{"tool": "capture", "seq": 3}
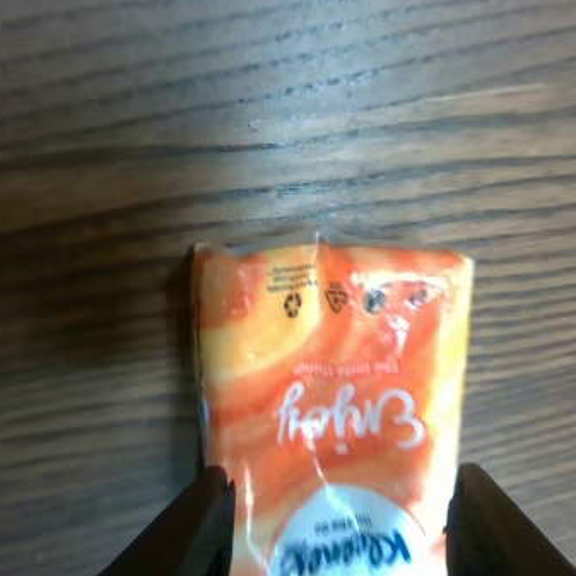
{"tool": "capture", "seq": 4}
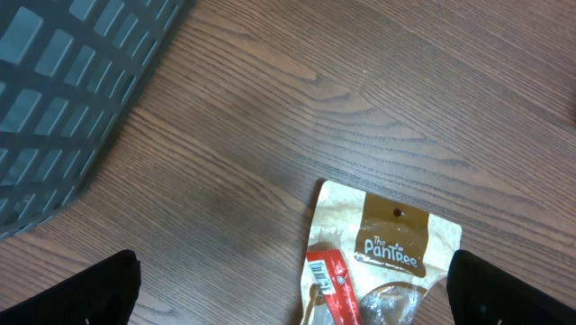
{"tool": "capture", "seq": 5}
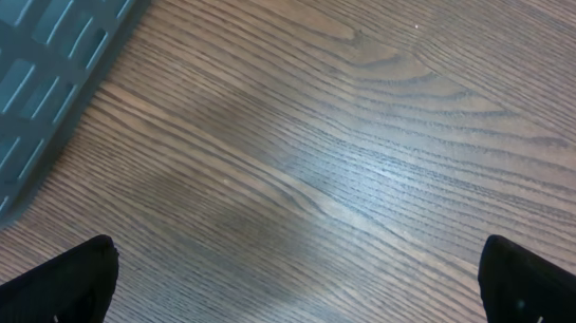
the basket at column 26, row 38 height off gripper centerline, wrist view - 2 inches up
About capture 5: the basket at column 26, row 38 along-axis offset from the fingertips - 3 inches
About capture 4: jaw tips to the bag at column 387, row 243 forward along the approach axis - 6 inches
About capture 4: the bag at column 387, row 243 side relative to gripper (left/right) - right
